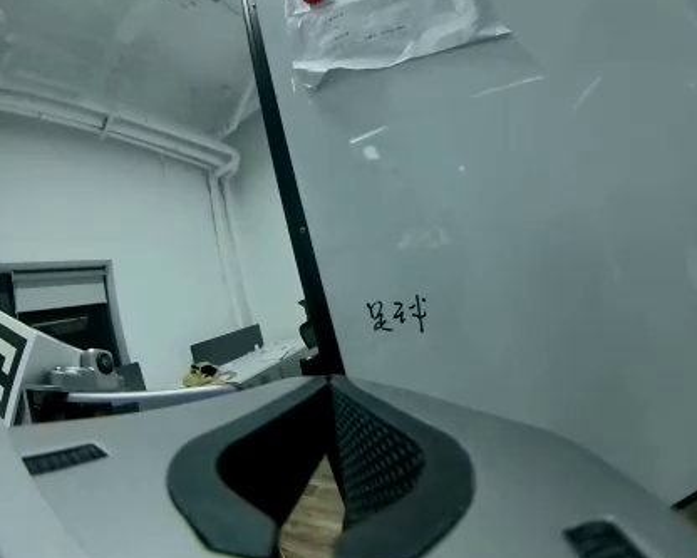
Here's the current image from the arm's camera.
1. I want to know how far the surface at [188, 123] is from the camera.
202 centimetres, roughly.
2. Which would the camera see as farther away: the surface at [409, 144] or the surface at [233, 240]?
That's the surface at [233, 240].
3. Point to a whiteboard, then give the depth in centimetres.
[553, 165], 15 centimetres
